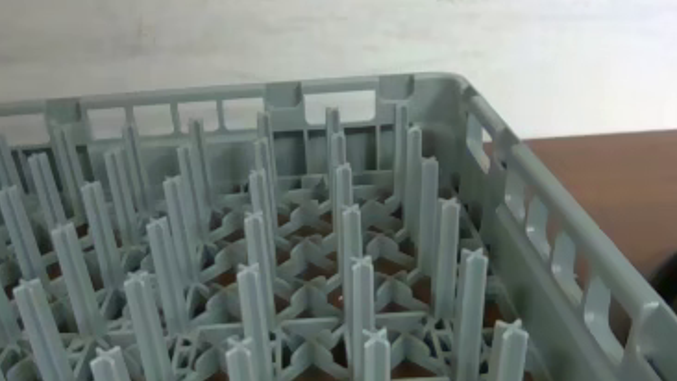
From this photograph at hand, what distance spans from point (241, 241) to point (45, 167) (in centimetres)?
18.9

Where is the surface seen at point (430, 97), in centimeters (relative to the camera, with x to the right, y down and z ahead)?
(7.6, -7.8, 51.9)

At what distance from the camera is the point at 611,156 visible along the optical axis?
0.597m

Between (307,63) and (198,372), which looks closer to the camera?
(198,372)

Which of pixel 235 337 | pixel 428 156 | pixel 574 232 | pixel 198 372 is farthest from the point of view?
pixel 428 156

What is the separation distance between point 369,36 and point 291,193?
0.181m

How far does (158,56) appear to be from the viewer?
579 mm

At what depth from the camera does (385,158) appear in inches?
21.32

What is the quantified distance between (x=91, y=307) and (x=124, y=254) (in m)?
0.078

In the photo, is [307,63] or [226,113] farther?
[307,63]

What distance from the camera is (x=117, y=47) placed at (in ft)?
1.879

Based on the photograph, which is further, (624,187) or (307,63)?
(307,63)

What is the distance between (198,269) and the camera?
416 millimetres

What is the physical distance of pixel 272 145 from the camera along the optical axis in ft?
1.710

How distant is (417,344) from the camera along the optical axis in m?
0.340

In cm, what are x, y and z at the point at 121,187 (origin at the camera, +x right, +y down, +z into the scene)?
(-17.9, -0.2, 48.4)

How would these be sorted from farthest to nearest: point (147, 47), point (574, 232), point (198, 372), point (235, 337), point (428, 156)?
point (147, 47) > point (428, 156) > point (235, 337) > point (198, 372) > point (574, 232)

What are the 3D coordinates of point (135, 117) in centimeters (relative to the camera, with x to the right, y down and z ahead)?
(-18.2, -6.5, 53.2)

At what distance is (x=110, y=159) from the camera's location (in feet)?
1.555

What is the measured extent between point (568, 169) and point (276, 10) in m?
0.311

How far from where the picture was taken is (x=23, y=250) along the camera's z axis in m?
0.400

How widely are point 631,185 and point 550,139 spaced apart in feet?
0.383

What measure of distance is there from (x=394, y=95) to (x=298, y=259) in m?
0.181
